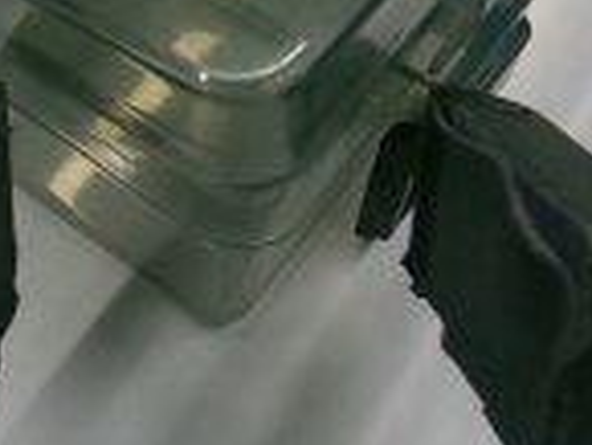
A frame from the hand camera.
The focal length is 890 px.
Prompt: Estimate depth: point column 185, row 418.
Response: 116 mm

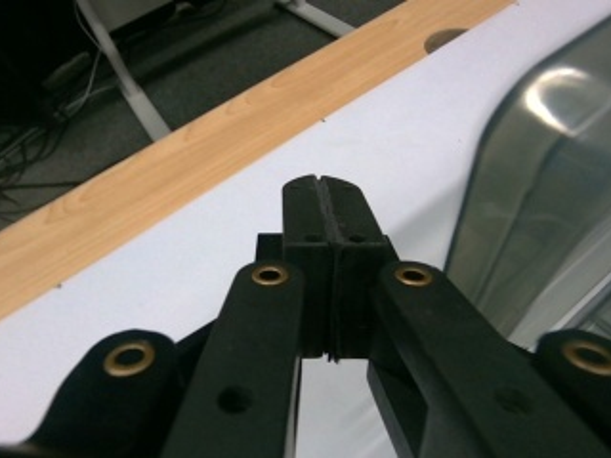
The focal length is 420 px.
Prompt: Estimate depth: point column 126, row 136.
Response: 1405 mm

